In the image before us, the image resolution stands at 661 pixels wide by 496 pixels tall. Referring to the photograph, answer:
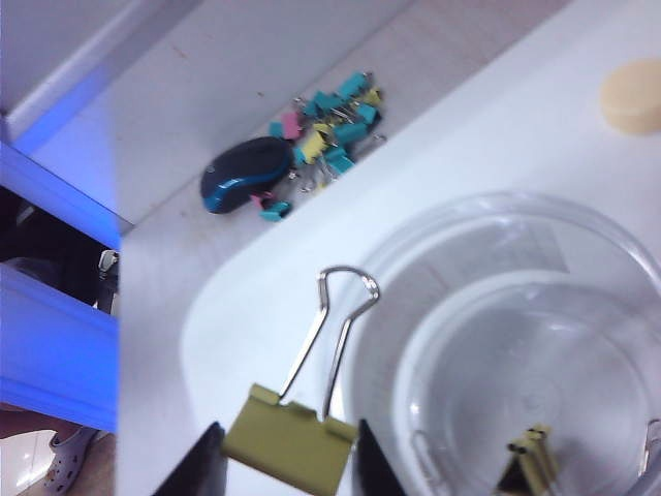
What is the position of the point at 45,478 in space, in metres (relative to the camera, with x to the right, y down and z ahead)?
(-0.946, 0.757, 1.526)

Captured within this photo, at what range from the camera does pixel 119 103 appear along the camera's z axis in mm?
448

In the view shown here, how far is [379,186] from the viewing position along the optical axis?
276 mm

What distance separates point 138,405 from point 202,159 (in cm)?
25.8

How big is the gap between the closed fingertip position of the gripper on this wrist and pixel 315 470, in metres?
0.011

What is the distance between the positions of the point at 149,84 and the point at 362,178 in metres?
0.272

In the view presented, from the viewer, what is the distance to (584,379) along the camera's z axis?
6.54 inches

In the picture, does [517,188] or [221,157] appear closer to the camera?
[517,188]

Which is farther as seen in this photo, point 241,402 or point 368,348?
point 241,402

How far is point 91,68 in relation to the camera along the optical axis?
42.2 cm

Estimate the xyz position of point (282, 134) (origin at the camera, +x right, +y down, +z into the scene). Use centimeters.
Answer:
(-5.2, -10.8, 45.5)

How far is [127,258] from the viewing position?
20.29 inches

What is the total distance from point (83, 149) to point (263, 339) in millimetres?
328

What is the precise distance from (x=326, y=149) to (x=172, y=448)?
0.260 meters

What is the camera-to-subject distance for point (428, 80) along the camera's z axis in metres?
0.393

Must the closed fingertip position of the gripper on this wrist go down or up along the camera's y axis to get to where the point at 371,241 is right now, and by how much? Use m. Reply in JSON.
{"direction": "up", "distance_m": 0.040}

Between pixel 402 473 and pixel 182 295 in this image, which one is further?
pixel 182 295

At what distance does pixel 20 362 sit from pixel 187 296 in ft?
0.981

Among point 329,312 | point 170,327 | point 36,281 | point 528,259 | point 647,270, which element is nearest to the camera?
point 647,270

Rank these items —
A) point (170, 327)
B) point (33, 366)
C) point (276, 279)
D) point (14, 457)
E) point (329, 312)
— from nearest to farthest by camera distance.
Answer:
point (329, 312)
point (276, 279)
point (170, 327)
point (33, 366)
point (14, 457)

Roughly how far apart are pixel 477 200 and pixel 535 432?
4.42 inches

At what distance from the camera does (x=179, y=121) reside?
1.562 ft

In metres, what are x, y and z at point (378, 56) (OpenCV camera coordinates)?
(0.040, -0.181, 0.450)

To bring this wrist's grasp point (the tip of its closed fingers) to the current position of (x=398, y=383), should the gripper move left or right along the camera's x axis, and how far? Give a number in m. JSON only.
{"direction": "right", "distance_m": 0.034}

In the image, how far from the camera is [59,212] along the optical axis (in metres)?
0.503

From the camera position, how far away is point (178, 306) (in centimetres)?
42.3

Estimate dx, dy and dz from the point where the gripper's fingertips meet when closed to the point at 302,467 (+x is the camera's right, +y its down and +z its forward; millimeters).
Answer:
(2, 9, 3)
